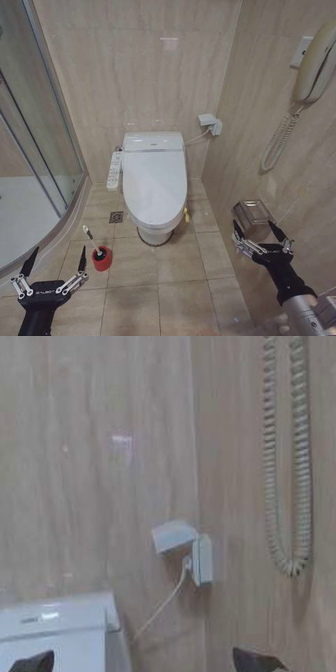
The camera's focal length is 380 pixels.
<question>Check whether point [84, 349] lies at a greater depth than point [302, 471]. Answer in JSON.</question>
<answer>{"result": true}</answer>
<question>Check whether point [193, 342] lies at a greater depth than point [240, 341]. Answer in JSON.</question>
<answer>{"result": true}</answer>
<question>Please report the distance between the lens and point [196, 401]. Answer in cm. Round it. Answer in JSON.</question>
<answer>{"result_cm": 111}</answer>
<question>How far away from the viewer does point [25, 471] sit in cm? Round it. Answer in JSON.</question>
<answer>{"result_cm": 109}</answer>
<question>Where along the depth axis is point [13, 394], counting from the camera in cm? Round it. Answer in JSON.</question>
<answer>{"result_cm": 107}</answer>
